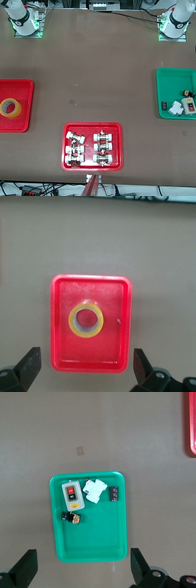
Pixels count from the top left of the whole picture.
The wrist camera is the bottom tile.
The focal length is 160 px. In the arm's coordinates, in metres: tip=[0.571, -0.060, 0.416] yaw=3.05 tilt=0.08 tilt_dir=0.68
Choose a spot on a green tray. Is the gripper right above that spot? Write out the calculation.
Green tray: at (87, 475)
Where the gripper would land: (98, 493)
Gap right in the picture ~ -0.037 m
Gap up in the picture ~ 0.064 m
Picture right, in the arm's axes = (cos(yaw), sin(yaw)) = (cos(3.05), sin(3.05)) = (-0.996, 0.091)
Picture up, in the arm's axes = (-sin(yaw), cos(yaw)) = (-0.091, -0.996)
Move = gap right * picture right + gap up * picture up = -0.037 * (-0.996, 0.091) + 0.064 * (-0.091, -0.996) = (0.031, -0.067) m
New position = tip + move = (0.571, -0.060) + (0.031, -0.067) = (0.602, -0.127) m
Distance to move = sqrt(0.031**2 + (-0.067)**2) = 0.074 m
Lined up (within 0.02 m)? 0.074 >= 0.02, so no
